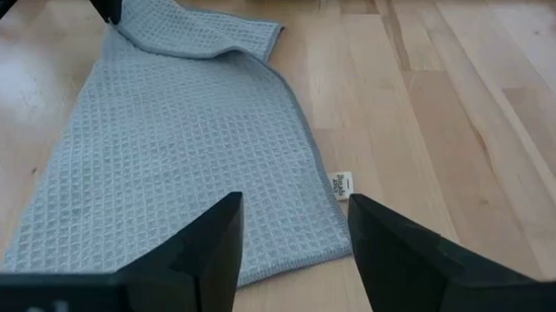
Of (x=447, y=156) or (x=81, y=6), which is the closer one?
(x=447, y=156)

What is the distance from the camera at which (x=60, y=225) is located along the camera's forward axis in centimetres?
22.9

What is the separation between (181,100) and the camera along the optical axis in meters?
0.306

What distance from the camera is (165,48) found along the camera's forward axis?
0.349 metres

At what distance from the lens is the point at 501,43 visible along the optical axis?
38.4 cm

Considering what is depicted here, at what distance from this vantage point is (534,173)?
27.3 cm

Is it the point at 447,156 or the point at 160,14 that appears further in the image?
the point at 160,14

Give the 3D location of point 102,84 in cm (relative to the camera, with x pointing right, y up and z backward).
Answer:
(-17.3, 7.1, -31.7)

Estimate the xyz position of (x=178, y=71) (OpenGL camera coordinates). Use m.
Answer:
(-0.102, 0.086, -0.331)

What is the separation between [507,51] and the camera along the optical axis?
374 mm

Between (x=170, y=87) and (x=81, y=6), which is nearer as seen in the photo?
(x=170, y=87)

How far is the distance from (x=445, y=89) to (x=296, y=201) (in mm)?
199

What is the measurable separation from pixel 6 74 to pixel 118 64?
117 millimetres

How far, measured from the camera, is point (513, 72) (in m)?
0.351

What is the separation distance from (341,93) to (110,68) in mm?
236

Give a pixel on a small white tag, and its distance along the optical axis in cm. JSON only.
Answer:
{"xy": [342, 185], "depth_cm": 26.0}

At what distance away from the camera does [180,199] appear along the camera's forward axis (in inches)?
9.62

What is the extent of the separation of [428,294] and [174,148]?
242 millimetres
